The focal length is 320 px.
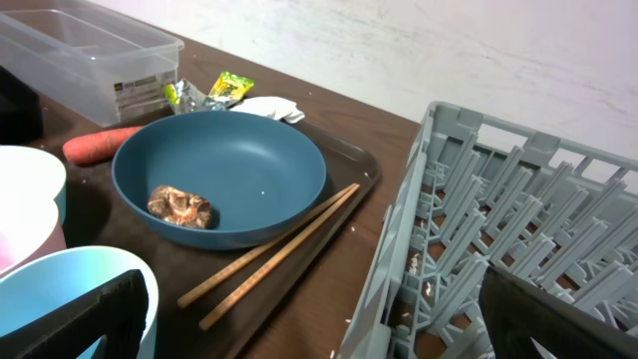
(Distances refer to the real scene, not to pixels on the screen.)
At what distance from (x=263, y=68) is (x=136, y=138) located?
411 millimetres

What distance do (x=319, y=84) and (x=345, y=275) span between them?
0.456 meters

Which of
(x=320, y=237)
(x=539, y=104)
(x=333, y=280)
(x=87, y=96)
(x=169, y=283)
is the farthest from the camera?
(x=539, y=104)

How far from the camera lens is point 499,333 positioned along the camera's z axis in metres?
0.085

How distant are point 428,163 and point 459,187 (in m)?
0.097

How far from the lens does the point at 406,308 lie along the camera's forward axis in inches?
10.48

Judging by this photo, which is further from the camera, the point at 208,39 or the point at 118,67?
the point at 208,39

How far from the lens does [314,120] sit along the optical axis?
0.536 meters

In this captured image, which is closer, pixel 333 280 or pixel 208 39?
pixel 333 280

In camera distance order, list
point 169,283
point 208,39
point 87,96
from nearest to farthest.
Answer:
point 169,283 → point 87,96 → point 208,39

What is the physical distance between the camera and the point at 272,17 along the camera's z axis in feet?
2.088

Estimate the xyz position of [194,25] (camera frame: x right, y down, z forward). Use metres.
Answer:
(-0.275, -0.345, 0.730)

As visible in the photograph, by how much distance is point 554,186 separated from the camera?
39.2 centimetres

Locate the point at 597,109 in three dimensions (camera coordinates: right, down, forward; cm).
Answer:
(41.5, -10.1, 47.2)

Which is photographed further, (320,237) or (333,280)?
(320,237)

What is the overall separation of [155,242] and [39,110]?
0.234 meters

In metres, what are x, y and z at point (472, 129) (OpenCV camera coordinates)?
(0.206, -0.064, 0.426)

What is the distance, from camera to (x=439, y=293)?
280mm

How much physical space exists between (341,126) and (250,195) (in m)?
0.239

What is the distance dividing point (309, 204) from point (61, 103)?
38.8 cm

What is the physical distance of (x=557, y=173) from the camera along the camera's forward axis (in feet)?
1.277

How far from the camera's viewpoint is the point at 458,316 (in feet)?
0.895

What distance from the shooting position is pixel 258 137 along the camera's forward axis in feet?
1.318
